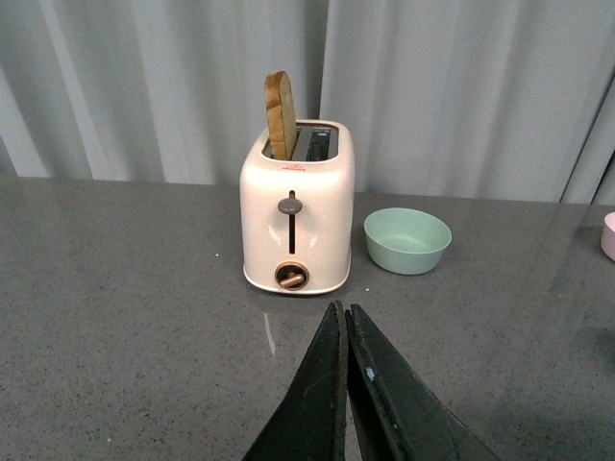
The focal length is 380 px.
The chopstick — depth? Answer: not visible
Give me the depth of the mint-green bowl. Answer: approximately 58.7cm
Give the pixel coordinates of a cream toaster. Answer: 296,216
